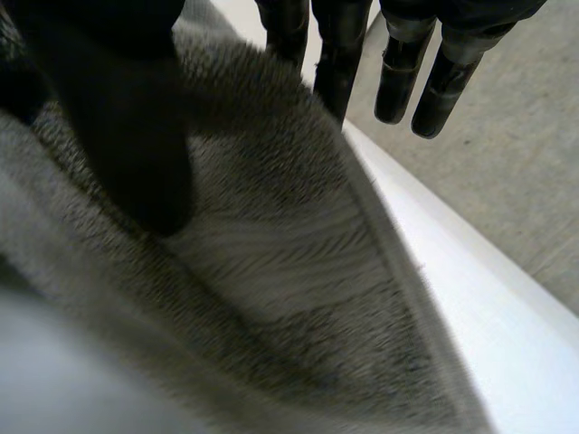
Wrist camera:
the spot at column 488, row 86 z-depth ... 58.4 centimeters
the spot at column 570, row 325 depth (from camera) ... 39.6 centimeters
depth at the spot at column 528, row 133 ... 52.8 centimeters
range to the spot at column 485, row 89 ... 58.7 centimeters
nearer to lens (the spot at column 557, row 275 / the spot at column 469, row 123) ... The spot at column 557, row 275
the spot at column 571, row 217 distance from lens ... 47.5 centimeters
